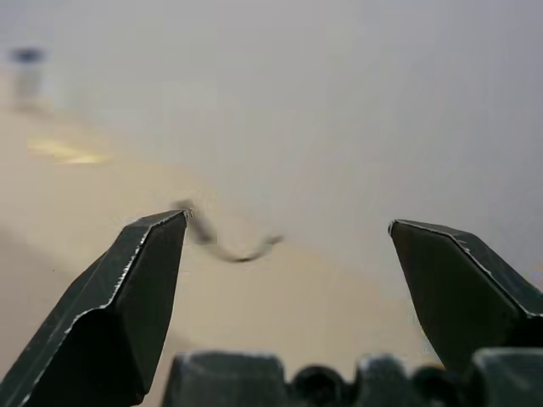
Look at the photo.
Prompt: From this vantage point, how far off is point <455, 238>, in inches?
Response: 2.9

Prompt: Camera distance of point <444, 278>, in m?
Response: 0.076

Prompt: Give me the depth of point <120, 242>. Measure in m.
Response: 0.072

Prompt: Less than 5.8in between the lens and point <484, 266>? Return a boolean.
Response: true

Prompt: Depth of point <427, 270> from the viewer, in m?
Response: 0.084

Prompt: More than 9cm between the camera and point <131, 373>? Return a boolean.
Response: false

